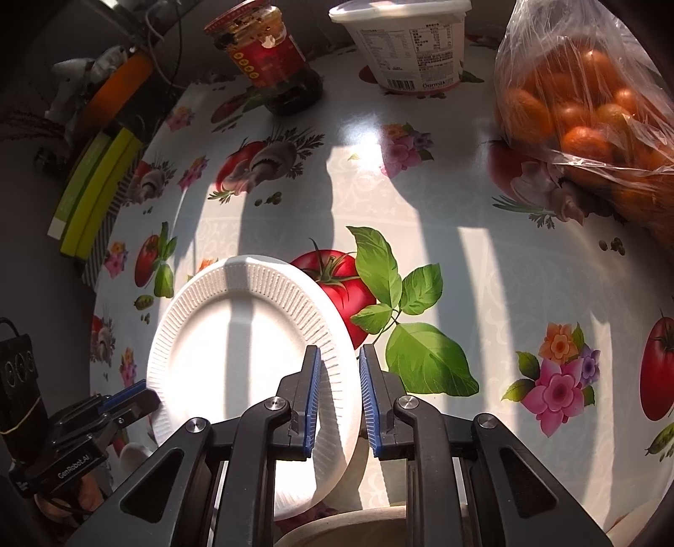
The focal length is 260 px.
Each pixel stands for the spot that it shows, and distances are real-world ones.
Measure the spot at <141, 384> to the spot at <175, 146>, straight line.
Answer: 36 cm
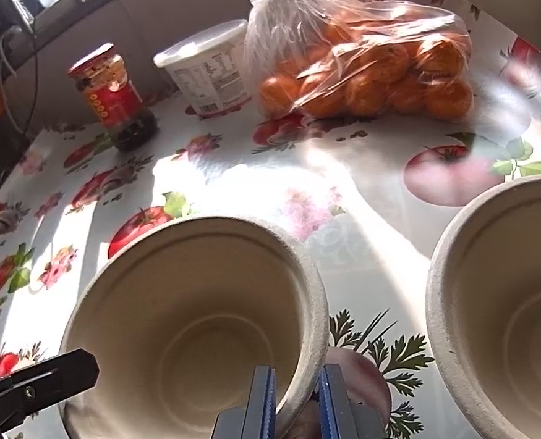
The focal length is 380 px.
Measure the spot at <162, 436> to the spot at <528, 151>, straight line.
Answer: 29 cm
